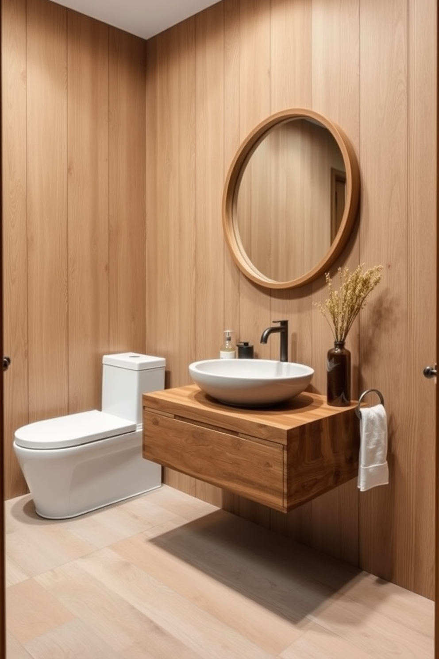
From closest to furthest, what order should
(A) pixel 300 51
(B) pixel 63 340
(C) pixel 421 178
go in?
(C) pixel 421 178 → (A) pixel 300 51 → (B) pixel 63 340

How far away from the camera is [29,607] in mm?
1888

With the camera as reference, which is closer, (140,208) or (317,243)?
(317,243)

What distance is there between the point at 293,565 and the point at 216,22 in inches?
99.6

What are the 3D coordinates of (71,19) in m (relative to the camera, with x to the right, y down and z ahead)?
(-0.76, -1.60, 2.77)

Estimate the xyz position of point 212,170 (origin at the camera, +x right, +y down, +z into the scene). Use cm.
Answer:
(-3, -80, 269)

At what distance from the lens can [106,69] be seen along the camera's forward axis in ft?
9.57

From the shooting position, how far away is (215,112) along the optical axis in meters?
2.66

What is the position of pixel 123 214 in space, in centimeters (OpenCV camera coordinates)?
(-55, -65, 304)

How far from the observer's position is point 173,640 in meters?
1.73

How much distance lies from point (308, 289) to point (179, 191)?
3.32 ft

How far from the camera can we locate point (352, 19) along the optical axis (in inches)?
82.6

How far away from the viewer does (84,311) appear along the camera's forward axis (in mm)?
2918

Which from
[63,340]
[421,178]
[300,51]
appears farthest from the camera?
[63,340]

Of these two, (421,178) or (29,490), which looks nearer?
(421,178)

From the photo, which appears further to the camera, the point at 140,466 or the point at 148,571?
the point at 140,466

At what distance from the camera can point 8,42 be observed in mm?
2549

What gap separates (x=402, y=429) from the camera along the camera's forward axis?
2.02 metres

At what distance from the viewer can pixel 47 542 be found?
2342 mm

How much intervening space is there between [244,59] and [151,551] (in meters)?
2.25

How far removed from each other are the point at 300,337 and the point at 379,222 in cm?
59

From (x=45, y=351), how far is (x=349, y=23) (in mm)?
2044

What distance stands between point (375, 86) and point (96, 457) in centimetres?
203
